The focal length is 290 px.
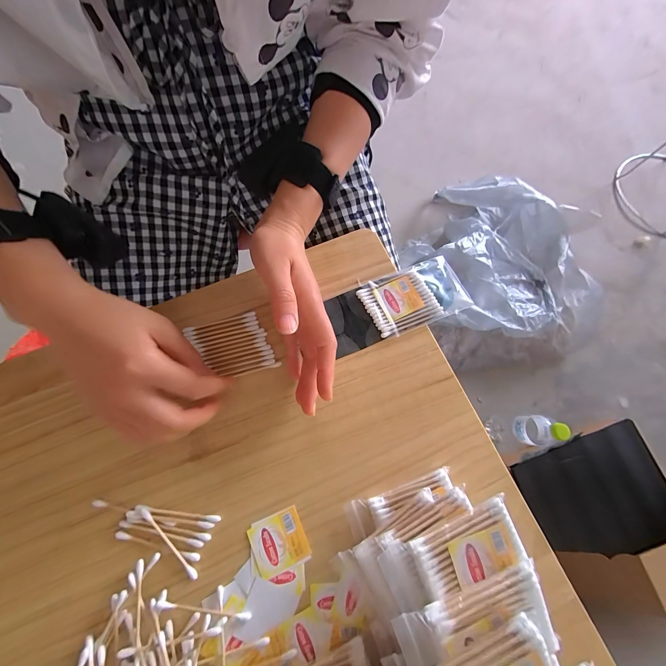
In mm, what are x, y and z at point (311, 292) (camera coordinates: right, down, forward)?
(-17, -32, 227)

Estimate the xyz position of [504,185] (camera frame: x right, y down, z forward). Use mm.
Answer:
(495, -425, 843)

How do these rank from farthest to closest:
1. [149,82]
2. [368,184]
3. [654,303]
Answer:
1. [654,303]
2. [368,184]
3. [149,82]

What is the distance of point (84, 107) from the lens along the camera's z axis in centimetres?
28.1

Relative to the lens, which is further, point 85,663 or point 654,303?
point 654,303

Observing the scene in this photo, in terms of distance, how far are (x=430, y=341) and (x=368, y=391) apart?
81 millimetres

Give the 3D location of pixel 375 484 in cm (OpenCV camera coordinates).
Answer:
(3.8, 13.3, 25.8)

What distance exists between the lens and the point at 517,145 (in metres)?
1.05

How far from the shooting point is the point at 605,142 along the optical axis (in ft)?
3.42

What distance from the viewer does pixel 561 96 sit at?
3.568ft

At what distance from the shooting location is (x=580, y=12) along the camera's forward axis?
1238 mm

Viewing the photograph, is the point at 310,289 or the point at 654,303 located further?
the point at 654,303

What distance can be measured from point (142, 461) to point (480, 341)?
76.5cm

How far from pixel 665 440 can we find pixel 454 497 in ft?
3.01

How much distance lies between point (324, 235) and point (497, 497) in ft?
1.00

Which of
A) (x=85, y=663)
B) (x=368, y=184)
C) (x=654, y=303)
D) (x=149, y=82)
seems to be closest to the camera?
(x=85, y=663)

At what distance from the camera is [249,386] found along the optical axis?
27.8 cm

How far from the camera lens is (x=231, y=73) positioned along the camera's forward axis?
0.27 m

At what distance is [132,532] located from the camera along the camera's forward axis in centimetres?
24.1

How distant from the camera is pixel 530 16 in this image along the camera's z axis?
1.21 meters

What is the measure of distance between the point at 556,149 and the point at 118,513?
1495mm

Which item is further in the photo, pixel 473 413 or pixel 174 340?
pixel 473 413

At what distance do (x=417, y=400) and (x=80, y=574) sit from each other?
31.3cm
